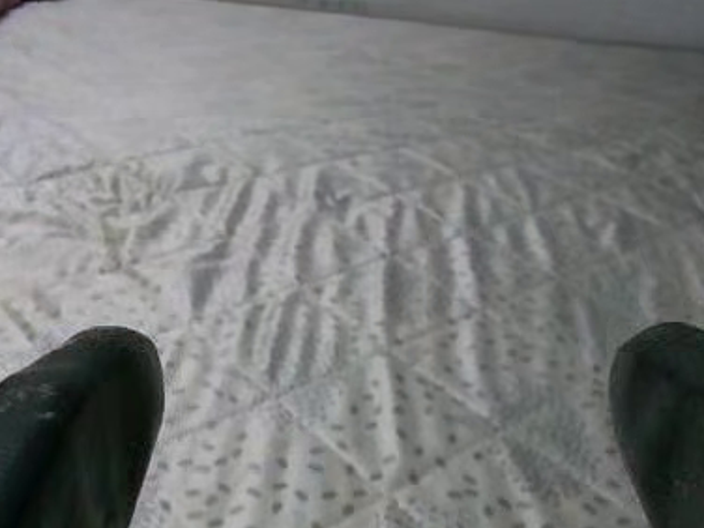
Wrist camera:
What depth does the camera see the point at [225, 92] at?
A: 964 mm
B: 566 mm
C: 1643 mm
A
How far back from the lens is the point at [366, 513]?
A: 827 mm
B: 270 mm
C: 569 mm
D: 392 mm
D
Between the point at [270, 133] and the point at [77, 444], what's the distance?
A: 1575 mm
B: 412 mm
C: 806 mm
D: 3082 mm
C
